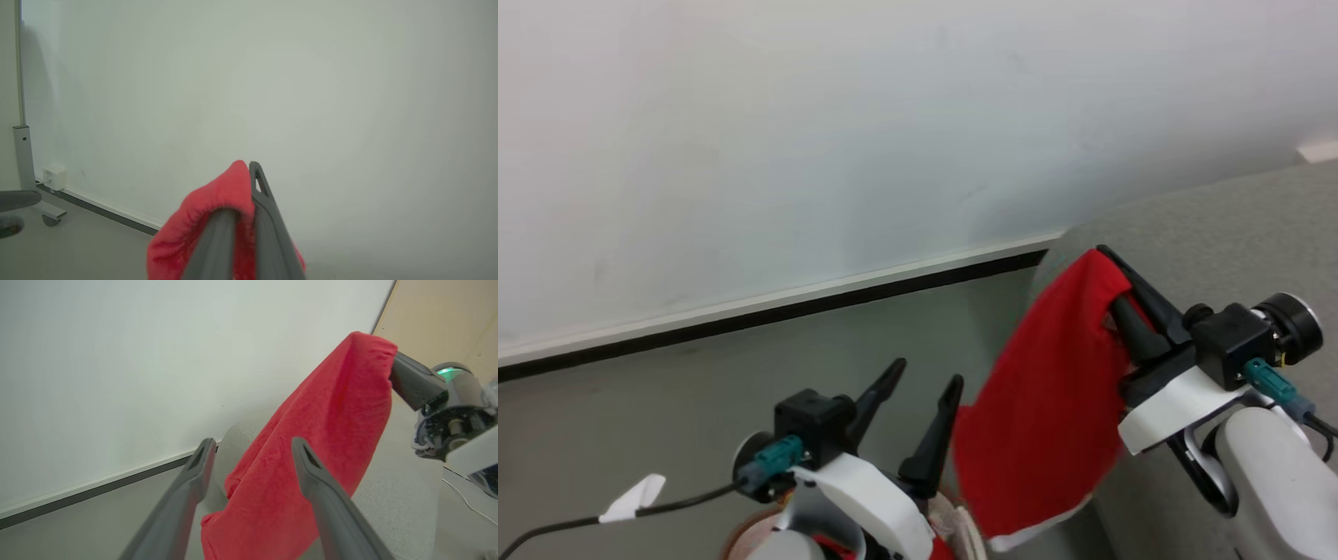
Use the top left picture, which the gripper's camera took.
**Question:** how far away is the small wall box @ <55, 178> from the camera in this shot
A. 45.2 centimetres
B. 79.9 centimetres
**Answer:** B

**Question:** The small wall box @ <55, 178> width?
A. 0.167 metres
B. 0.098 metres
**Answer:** B

